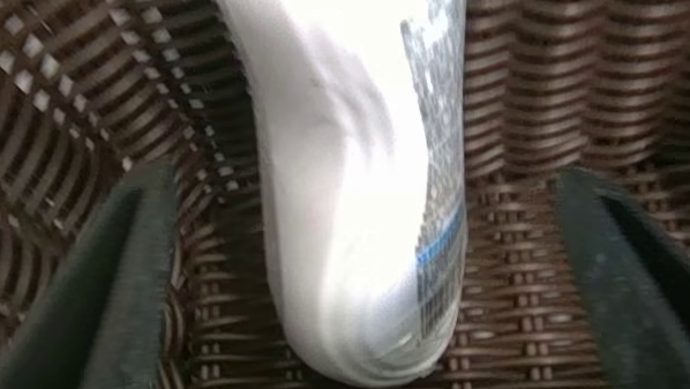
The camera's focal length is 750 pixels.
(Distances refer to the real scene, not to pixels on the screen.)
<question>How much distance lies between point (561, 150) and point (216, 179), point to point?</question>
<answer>Roughly 9.5 centimeters.</answer>
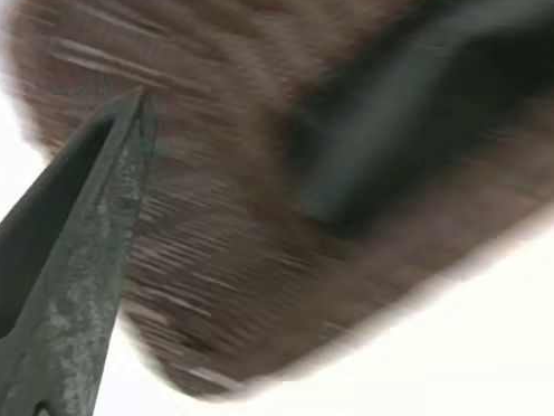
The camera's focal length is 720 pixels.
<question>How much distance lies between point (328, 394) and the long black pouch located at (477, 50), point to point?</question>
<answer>Roughly 17.6 centimeters.</answer>
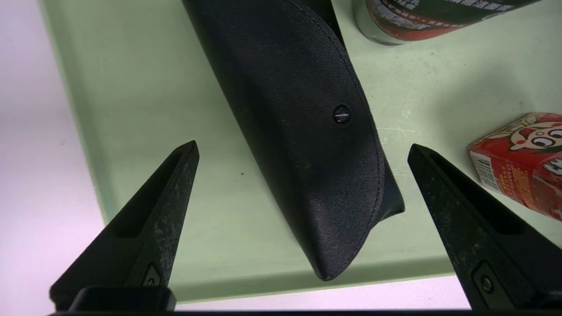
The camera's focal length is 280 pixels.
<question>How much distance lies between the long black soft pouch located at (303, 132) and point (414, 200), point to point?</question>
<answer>Roughly 10.6 centimeters.</answer>
